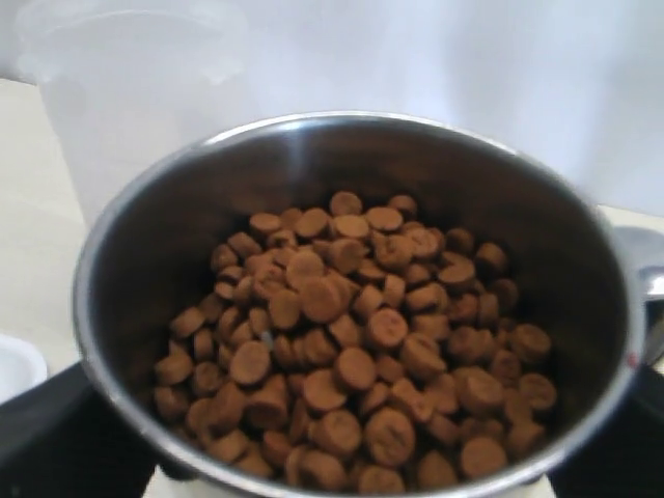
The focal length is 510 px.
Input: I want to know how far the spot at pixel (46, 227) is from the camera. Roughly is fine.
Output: 14 inches
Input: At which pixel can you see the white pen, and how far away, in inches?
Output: not in the image
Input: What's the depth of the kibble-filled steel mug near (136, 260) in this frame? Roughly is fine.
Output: 4 inches
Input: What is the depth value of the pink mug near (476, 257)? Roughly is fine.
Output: no pink mug in view
